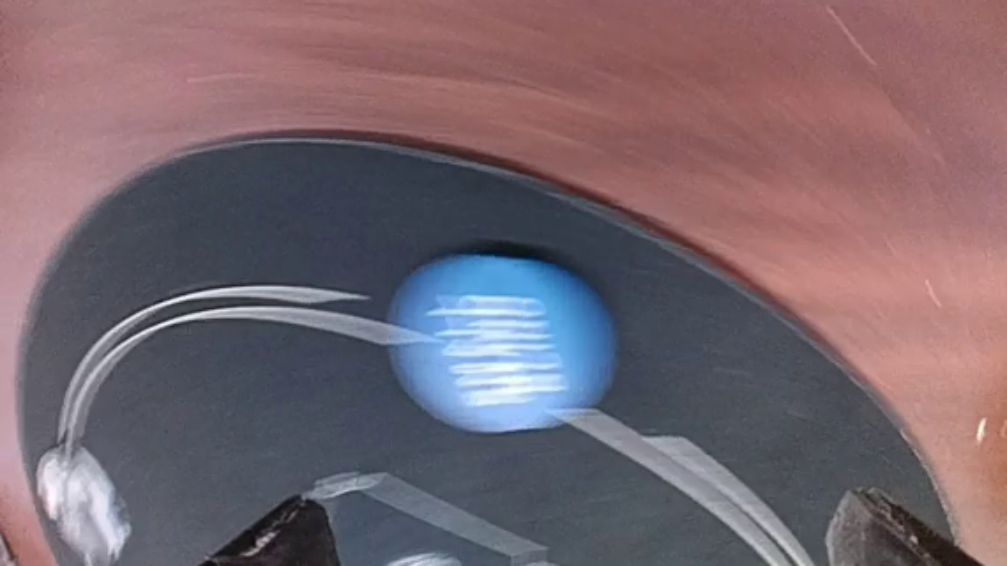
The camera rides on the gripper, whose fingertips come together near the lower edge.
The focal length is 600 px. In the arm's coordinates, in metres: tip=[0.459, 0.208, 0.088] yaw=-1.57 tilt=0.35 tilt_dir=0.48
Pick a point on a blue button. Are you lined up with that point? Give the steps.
Blue button: pixel (523, 349)
Spot straight below the gripper: (619, 402)
Offset right in the picture ≈ -0.025 m
Offset up in the picture ≈ 0.014 m
Picture right, in the arm's axes = (cos(yaw), sin(yaw)) = (cos(-1.57), sin(-1.57)) = (0.001, -1.000)
Picture up, in the arm's axes = (-sin(yaw), cos(yaw)) = (1.000, 0.001)
Move = offset right * picture right + offset up * picture up = -0.025 * (0.001, -1.000) + 0.014 * (1.000, 0.001) = (0.014, 0.025) m
Goal = tip + move = (0.459, 0.208) + (0.014, 0.025) = (0.473, 0.233) m
Length of the move = sqrt(0.014^2 + 0.025^2) = 0.029 m
Lined up (within 0.02 m)? 0.029 >= 0.02, so no
